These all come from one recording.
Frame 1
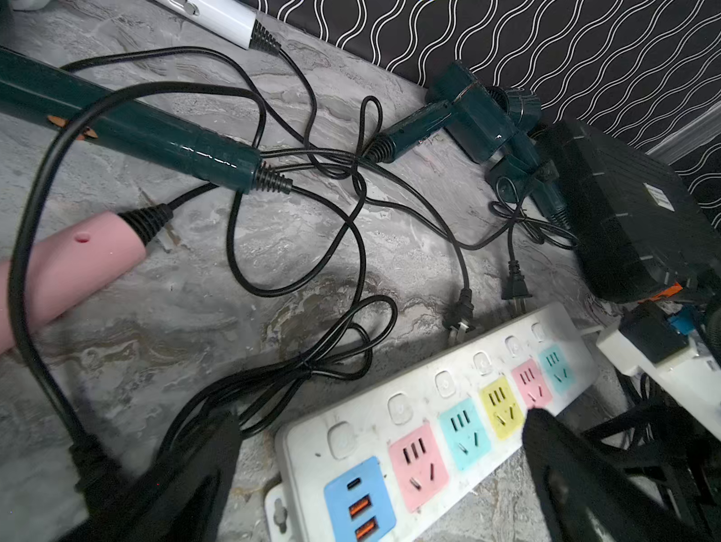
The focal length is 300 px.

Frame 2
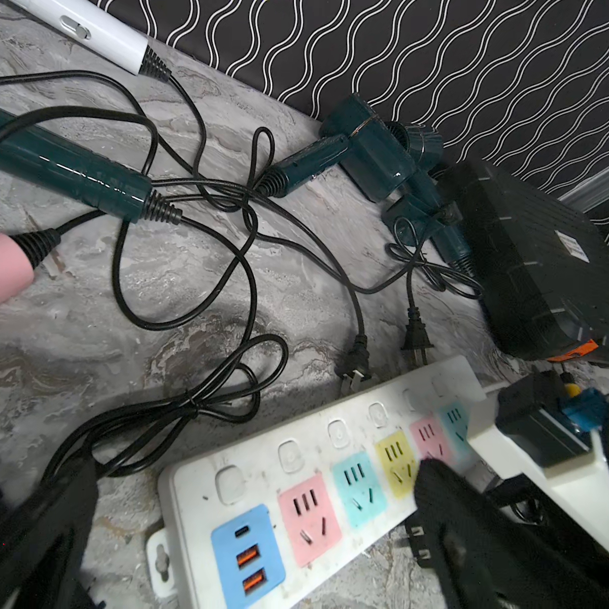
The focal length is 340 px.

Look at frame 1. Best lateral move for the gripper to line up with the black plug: right.
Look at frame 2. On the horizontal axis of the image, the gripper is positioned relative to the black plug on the left.
